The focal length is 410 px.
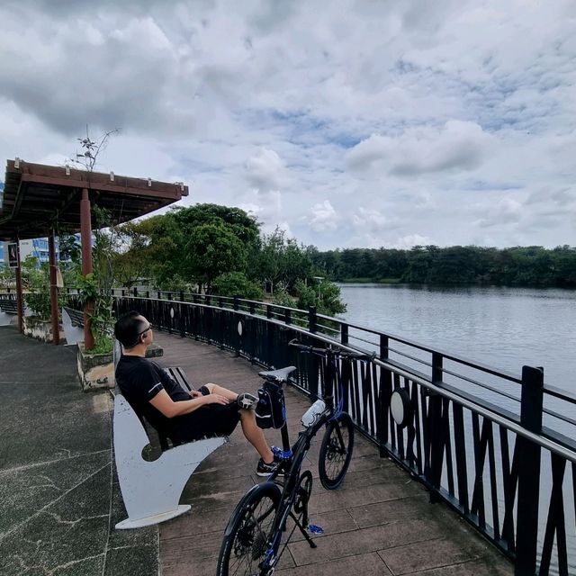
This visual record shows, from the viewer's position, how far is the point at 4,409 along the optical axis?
14.4 feet

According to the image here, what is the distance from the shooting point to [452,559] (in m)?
2.01

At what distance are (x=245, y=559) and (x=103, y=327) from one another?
429 centimetres

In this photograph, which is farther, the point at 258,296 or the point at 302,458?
the point at 258,296

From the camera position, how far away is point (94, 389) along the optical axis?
495 centimetres

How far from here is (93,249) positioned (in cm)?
586

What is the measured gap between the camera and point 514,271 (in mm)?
61438

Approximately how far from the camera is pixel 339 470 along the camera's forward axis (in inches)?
107

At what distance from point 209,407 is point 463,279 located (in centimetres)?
7075

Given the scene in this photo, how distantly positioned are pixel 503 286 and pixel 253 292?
171 ft

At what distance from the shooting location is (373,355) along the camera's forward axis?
2863 mm

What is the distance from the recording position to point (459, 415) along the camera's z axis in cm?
227

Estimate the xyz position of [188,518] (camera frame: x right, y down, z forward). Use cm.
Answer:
(-58, 134, 237)

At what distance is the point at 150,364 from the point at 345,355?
1225 mm

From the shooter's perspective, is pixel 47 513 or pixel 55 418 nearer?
pixel 47 513

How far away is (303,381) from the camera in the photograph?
4.73 m

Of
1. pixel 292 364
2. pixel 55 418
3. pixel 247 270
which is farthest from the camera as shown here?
pixel 247 270

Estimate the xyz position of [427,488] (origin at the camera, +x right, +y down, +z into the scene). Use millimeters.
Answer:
(878, 1264, 2578)

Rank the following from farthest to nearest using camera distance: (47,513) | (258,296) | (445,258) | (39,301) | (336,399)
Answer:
1. (445,258)
2. (258,296)
3. (39,301)
4. (336,399)
5. (47,513)

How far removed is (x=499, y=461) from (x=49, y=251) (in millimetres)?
12161

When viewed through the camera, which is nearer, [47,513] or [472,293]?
[47,513]

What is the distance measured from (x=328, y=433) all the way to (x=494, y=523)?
38.1 inches

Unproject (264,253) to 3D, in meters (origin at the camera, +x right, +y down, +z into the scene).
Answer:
(-2.25, -3.28, 38.62)
